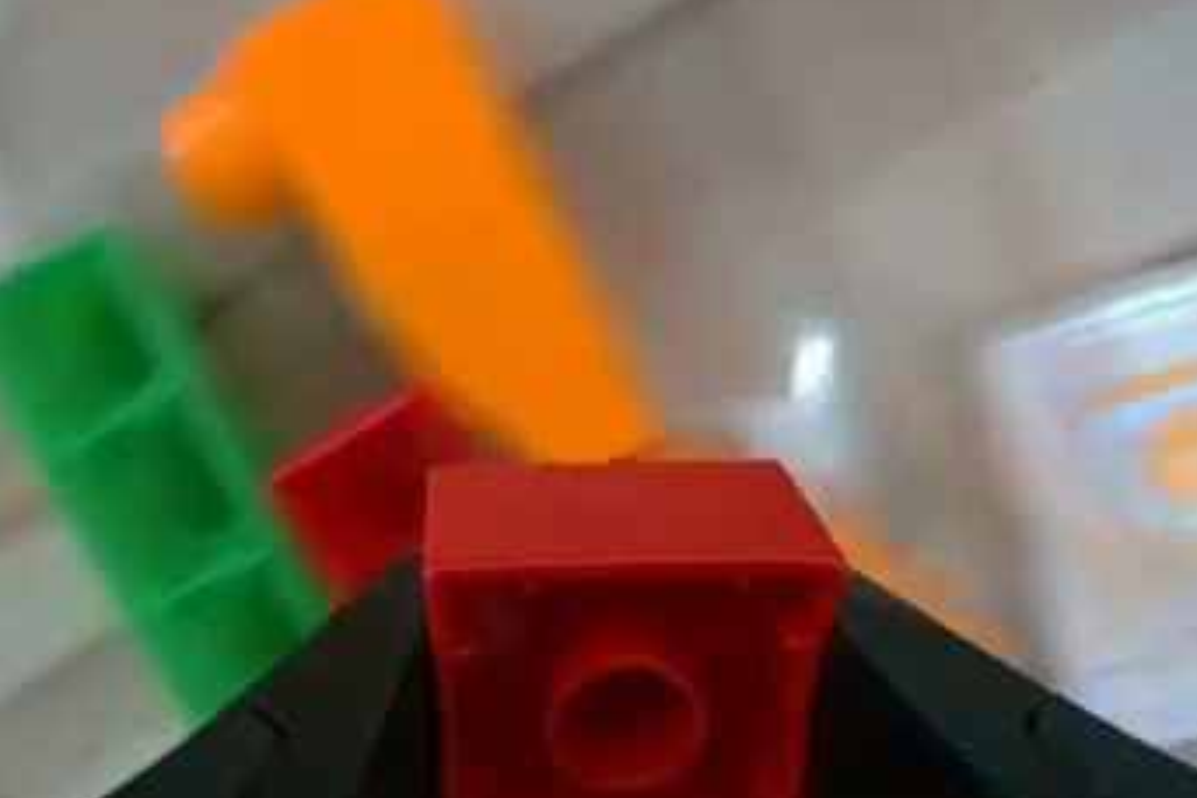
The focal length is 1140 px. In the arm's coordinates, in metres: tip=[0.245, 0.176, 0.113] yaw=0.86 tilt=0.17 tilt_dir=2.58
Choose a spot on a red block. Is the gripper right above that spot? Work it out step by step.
Red block: pixel (628, 677)
Going straight down, the gripper lands at: (611, 597)
Offset right in the image ≈ -0.001 m
Offset up in the image ≈ 0.002 m
Image right, in the arm's axes = (cos(yaw), sin(yaw)) = (cos(0.86), sin(0.86)) = (0.652, 0.758)
Image up, in the arm's axes = (-sin(yaw), cos(yaw)) = (-0.758, 0.652)
Move = offset right * image right + offset up * image up = -0.001 * (0.652, 0.758) + 0.002 * (-0.758, 0.652) = (-0.002, 0.001) m
New position = tip + move = (0.245, 0.176) + (-0.002, 0.001) = (0.243, 0.177) m
Distance to move = sqrt((-0.002)^2 + 0.001^2) = 0.002 m
Lined up (within 0.02 m)? 0.002 < 0.02, so yes
